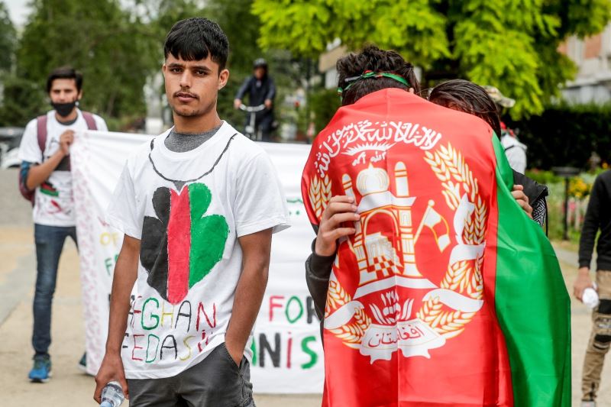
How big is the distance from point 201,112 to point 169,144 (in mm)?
159

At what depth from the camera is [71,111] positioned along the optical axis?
650 centimetres

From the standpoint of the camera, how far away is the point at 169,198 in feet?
10.4

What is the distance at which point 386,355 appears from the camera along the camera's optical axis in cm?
273

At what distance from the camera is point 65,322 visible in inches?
330

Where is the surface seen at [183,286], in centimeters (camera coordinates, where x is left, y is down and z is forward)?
(40, 27, 310)

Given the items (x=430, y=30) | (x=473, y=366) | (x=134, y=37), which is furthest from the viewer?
(x=134, y=37)

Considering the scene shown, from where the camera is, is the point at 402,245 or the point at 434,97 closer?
the point at 402,245

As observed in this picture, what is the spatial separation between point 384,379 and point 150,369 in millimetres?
833

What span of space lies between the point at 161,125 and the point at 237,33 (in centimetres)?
729

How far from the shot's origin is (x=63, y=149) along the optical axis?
6.30m

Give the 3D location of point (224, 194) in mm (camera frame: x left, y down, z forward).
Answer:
(266, -30, 3148)

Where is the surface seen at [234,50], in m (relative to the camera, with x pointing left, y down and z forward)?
(2.38, -5.17, 32.16)

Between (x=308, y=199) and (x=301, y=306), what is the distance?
3.30m

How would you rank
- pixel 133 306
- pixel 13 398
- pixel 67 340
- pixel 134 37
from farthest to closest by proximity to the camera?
1. pixel 134 37
2. pixel 67 340
3. pixel 13 398
4. pixel 133 306

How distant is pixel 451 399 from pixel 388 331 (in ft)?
0.87

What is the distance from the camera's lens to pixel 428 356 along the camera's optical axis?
265cm

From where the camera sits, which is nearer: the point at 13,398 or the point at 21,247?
the point at 13,398

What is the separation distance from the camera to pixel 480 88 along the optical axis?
10.7ft

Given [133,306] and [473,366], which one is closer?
[473,366]

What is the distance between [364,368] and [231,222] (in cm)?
71

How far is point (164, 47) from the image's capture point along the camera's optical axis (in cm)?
331

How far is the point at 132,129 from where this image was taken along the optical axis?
42250 mm
